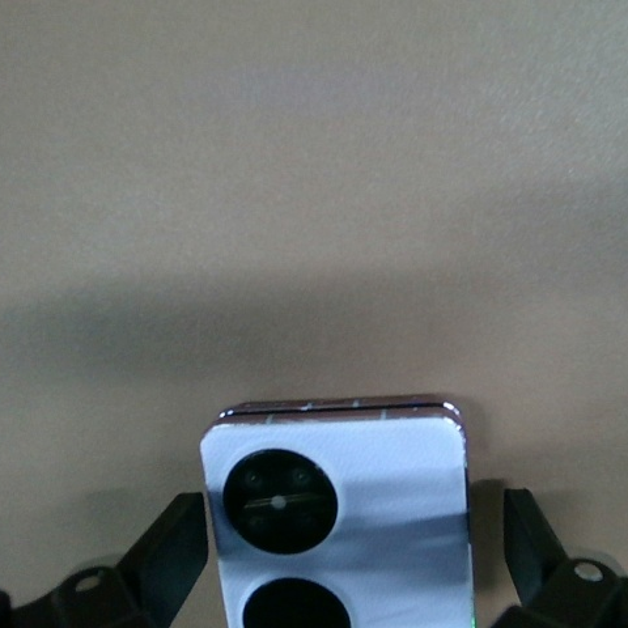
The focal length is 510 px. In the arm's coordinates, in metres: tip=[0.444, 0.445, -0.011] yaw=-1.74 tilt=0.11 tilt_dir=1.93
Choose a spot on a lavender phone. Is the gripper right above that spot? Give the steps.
Lavender phone: at (340, 523)
Where the gripper would land: (355, 500)
Gap right in the picture ≈ 0.000 m
Gap up in the picture ≈ 0.009 m, ignoring height (the point only appears below the landing spot because of the viewpoint)
Picture right, in the arm's axes = (cos(yaw), sin(yaw)) = (cos(-1.74), sin(-1.74)) = (-0.168, -0.986)
Picture up, in the arm's axes = (-sin(yaw), cos(yaw)) = (0.986, -0.168)
Move = gap right * picture right + gap up * picture up = 0.000 * (-0.168, -0.986) + 0.009 * (0.986, -0.168) = (0.009, -0.002) m
Target = tip + move = (0.444, 0.445) + (0.009, -0.002) = (0.453, 0.443) m
Length of the move = sqrt(0.009^2 + (-0.002)^2) = 0.009 m
Lined up (within 0.02 m)? 0.009 < 0.02, so yes
